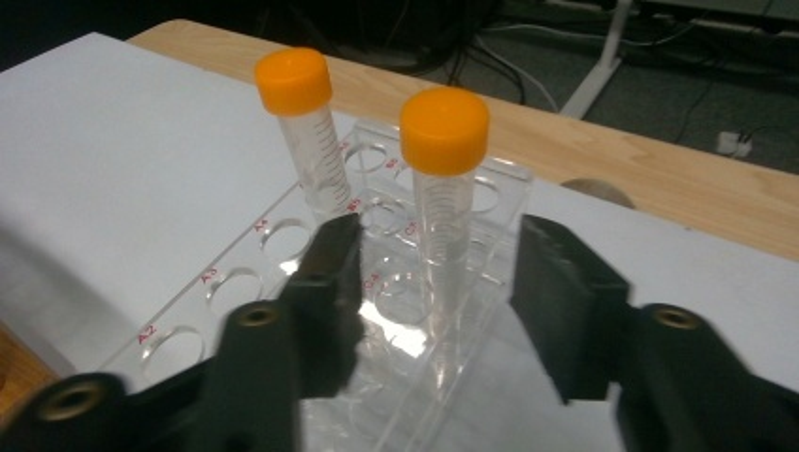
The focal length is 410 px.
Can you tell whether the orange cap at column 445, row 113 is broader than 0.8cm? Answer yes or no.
yes
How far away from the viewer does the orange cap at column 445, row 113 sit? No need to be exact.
9cm
